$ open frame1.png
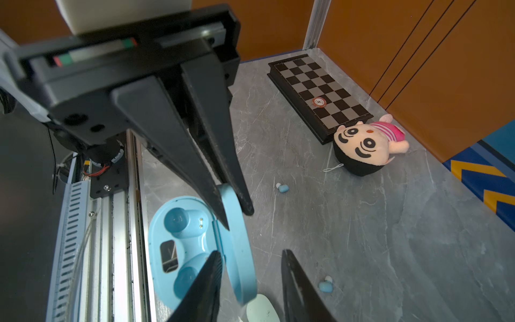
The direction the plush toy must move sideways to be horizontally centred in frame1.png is left.
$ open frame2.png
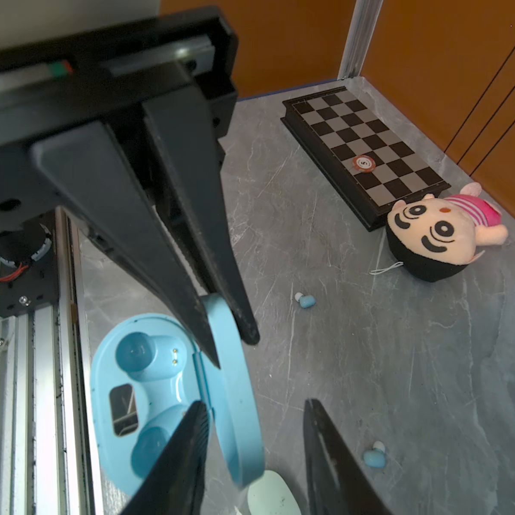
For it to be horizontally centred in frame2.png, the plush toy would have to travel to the left.
